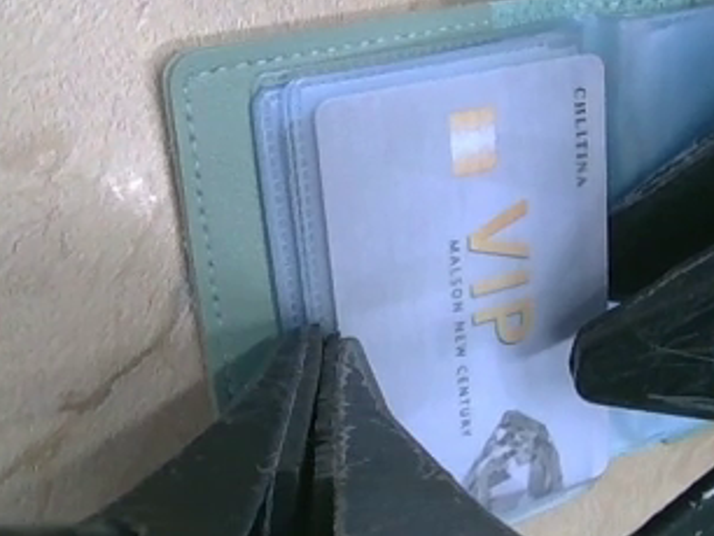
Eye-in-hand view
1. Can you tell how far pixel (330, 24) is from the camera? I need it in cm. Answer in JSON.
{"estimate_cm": 14.3}
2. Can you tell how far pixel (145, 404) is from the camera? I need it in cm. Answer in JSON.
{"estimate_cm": 14.7}
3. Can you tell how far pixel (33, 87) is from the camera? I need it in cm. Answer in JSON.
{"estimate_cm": 12.4}
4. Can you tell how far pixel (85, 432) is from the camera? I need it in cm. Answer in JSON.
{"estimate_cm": 14.3}
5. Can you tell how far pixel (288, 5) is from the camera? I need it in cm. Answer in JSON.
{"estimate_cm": 13.9}
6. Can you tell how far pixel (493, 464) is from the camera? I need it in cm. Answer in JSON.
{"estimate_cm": 17.3}
